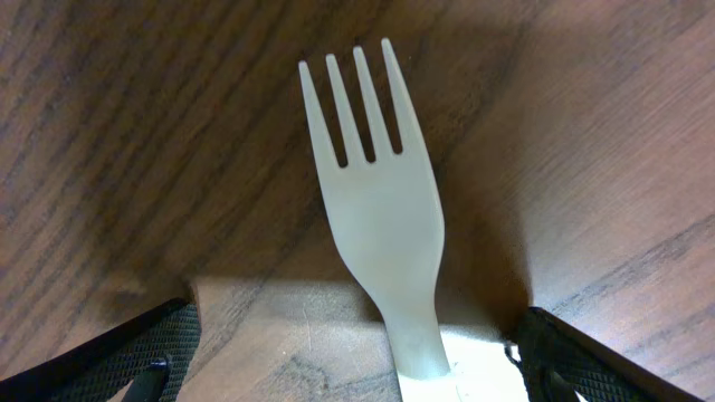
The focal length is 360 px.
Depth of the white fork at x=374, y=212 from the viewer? 3.4 in
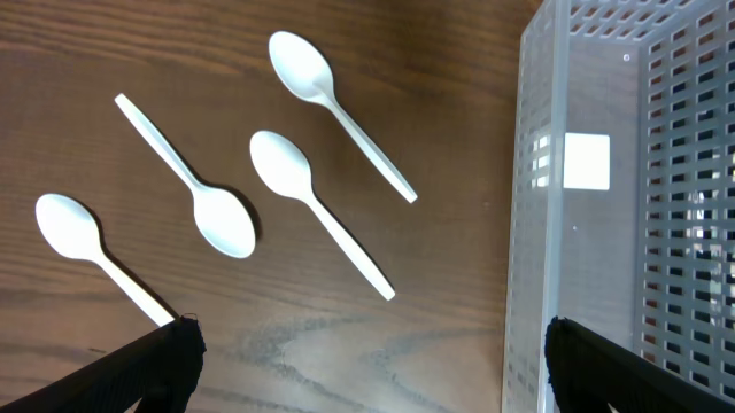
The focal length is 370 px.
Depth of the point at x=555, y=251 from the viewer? 8.4 in
